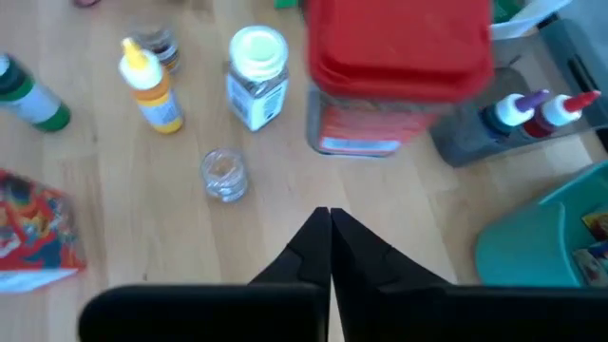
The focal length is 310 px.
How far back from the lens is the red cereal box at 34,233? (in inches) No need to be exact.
about 8 inches

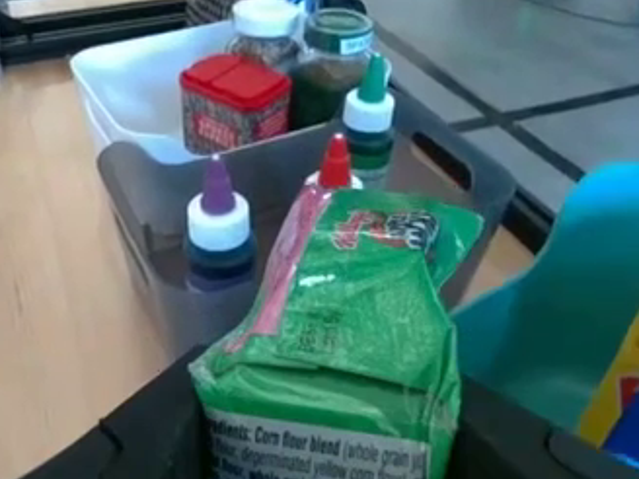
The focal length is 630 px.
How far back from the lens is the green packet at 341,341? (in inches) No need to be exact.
about 3 inches

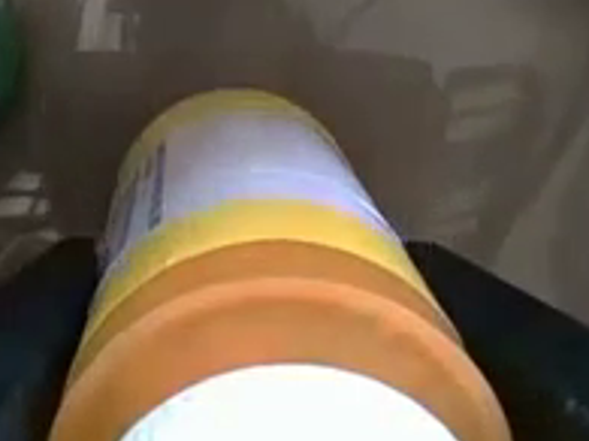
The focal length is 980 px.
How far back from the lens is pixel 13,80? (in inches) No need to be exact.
about 5 inches

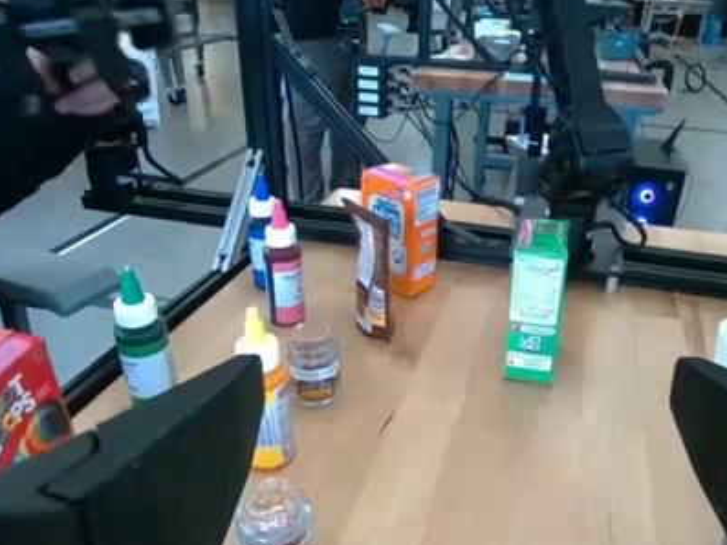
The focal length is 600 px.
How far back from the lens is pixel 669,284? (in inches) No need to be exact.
about 24 inches

